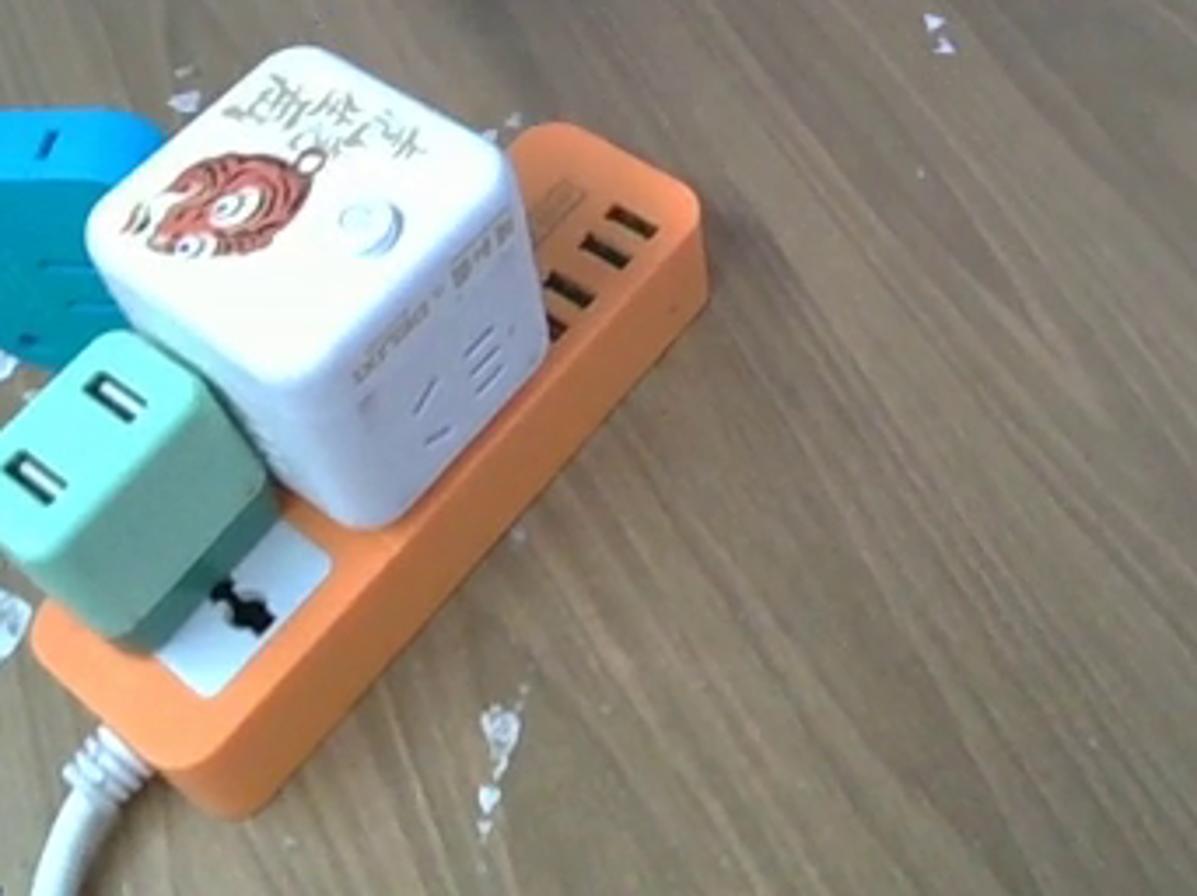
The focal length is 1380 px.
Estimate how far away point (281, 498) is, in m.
0.263
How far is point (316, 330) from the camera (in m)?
0.212
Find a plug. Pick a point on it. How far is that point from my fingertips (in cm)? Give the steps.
Where the fingertips would meet: at (621, 826), depth ≈ 9.6 cm
Plug: at (124, 491), depth ≈ 22.1 cm
Forward = object depth - fingertip depth = 22.1 - 9.6 = 12.5 cm
Right of the fingertips ≈ -8.0 cm
Down from the fingertips ≈ -1.1 cm
Distance = √(forward² + right² + down²) = √(12.5² + (-8.0)² + (-1.1)²) = 14.9 cm
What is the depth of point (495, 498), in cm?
27.8
